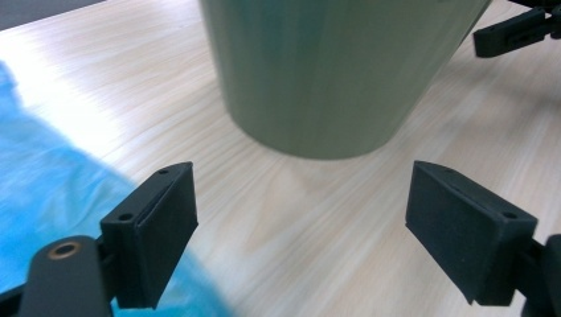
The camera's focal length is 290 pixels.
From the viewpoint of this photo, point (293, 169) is 206 mm away.
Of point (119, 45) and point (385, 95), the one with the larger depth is point (119, 45).
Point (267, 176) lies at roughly 201 mm from the camera.
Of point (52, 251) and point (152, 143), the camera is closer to point (52, 251).
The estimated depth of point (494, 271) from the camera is 66 mm.
